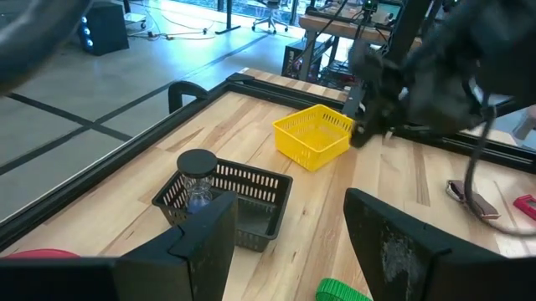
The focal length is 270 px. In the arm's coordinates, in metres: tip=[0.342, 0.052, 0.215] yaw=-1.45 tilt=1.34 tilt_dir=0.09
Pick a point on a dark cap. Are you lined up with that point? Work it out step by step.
Dark cap: at (198, 160)
Spot straight below the gripper: below the picture
Gap right in the picture ≈ -0.082 m
Gap up in the picture ≈ 0.180 m
Picture right, in the arm's axes = (cos(yaw), sin(yaw)) = (cos(-1.45), sin(-1.45)) = (0.121, -0.993)
Picture up, in the arm's axes = (-sin(yaw), cos(yaw)) = (0.993, 0.121)
Move = gap right * picture right + gap up * picture up = -0.082 * (0.121, -0.993) + 0.180 * (0.993, 0.121) = (0.169, 0.103) m
New position = tip + move = (0.342, 0.052) + (0.169, 0.103) = (0.511, 0.155) m
Length of the move = sqrt(0.169^2 + 0.103^2) = 0.198 m
Lined up (within 0.02 m)? 0.198 >= 0.02, so no
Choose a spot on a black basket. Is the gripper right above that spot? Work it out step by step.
Black basket: at (261, 186)
Spot straight below the gripper: below the picture
Gap right in the picture ≈ -0.002 m
Gap up in the picture ≈ 0.225 m
Picture right, in the arm's axes = (cos(yaw), sin(yaw)) = (cos(-1.45), sin(-1.45)) = (0.121, -0.993)
Picture up, in the arm's axes = (-sin(yaw), cos(yaw)) = (0.993, 0.121)
Move = gap right * picture right + gap up * picture up = -0.002 * (0.121, -0.993) + 0.225 * (0.993, 0.121) = (0.223, 0.029) m
New position = tip + move = (0.342, 0.052) + (0.223, 0.029) = (0.565, 0.081) m
Length of the move = sqrt(0.223^2 + 0.029^2) = 0.225 m
Lined up (within 0.02 m)? 0.225 >= 0.02, so no
